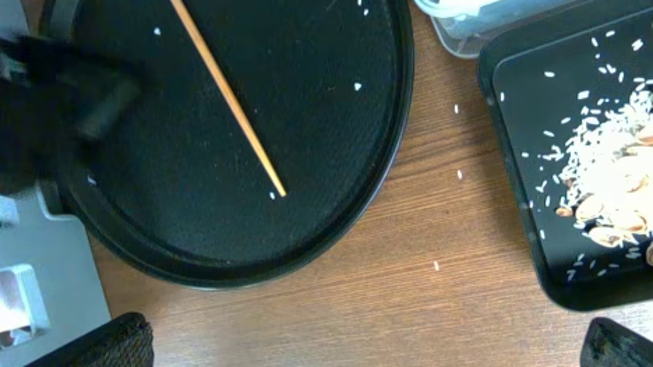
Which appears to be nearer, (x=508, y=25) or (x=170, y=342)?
(x=508, y=25)

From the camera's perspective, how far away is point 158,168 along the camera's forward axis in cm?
43.4

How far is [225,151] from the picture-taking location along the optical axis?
1.338ft

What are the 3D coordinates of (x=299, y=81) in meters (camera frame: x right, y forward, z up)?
(-0.022, 0.380, 0.085)

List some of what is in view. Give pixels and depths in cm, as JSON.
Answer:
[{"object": "black rectangular tray", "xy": [648, 148], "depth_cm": 29.2}, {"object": "wooden table", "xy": [459, 175], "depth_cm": 34.1}]

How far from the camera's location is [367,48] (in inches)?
14.05

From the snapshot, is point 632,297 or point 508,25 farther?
point 508,25

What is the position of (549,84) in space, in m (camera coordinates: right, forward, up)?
(0.161, 0.314, 0.072)

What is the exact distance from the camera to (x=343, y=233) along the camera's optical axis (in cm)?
35.9

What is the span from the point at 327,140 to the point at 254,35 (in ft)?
0.369

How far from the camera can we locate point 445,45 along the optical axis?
331 mm

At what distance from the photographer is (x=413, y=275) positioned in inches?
14.08

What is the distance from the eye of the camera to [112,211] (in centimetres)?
45.1

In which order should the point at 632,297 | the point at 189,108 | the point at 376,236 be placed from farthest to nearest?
the point at 189,108 → the point at 376,236 → the point at 632,297

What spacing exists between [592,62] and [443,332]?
0.755 feet

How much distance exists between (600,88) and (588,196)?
7.7 cm

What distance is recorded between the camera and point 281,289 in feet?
1.311

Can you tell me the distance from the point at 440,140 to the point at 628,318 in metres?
0.185
